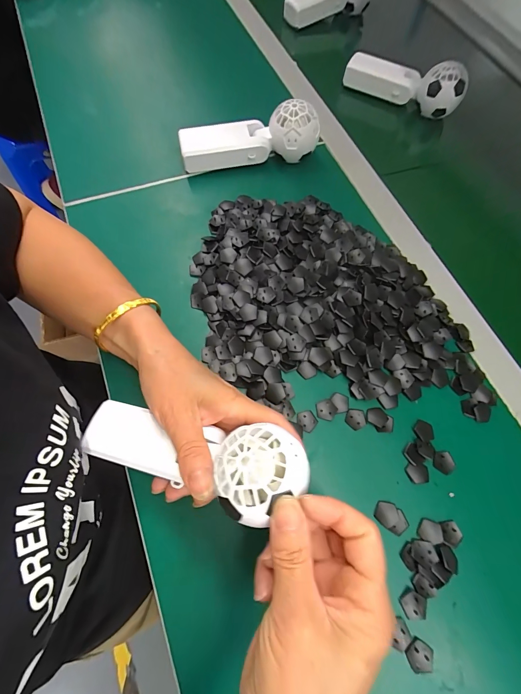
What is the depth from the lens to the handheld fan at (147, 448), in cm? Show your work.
Opposite edges: (102, 403), (302, 494)
True size across the line of sight ≈ 15.4 cm
Apparent size = sqrt((302 - 102)^2 + (494 - 403)^2) = 220 px
Focal length ≈ 290 px
Distance = focal length * true size / apparent size = 290 * 15.4 / 220 = 20.3 cm
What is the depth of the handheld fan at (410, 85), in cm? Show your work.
Opposite edges: (342, 80), (466, 92)
True size across the line of sight ≈ 18.8 cm
Apparent size = sqrt((466 - 342)^2 + (92 - 80)^2) = 125 px
Distance = focal length * true size / apparent size = 290 * 18.8 / 125 = 43.6 cm
